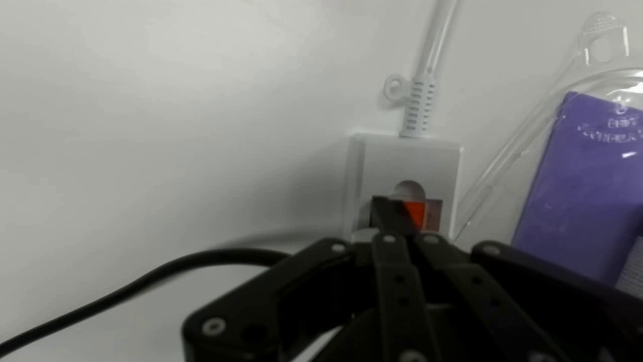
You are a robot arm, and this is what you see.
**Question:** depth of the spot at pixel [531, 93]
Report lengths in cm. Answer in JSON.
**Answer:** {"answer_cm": 19.9}

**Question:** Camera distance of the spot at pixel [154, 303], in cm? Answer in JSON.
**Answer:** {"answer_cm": 21.2}

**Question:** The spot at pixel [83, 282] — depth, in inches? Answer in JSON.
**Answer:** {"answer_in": 8.2}

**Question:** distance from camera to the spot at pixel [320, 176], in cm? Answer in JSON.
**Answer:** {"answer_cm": 20.2}

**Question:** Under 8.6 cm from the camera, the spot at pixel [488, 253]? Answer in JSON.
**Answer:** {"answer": false}

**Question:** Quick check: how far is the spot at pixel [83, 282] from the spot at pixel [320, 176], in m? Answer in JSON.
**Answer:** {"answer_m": 0.147}

